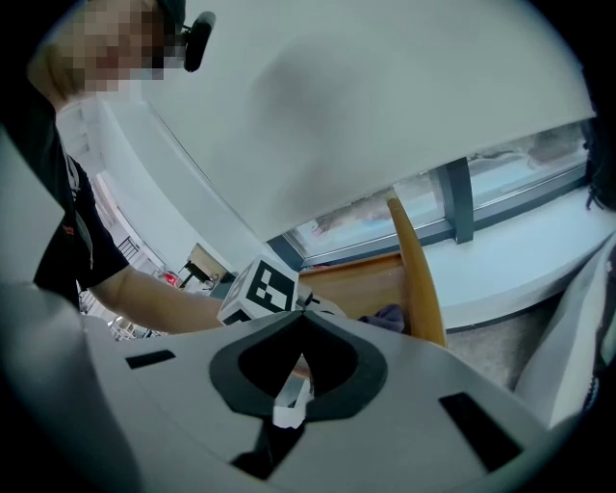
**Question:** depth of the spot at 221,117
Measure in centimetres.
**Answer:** ~40.8cm

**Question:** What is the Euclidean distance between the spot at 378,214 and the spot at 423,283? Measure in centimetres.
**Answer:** ~80.1cm

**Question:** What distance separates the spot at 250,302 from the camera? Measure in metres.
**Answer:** ~0.116m

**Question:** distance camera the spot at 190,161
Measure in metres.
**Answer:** ~0.585m

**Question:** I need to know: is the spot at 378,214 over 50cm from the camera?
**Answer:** yes

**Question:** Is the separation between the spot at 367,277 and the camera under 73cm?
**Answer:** yes

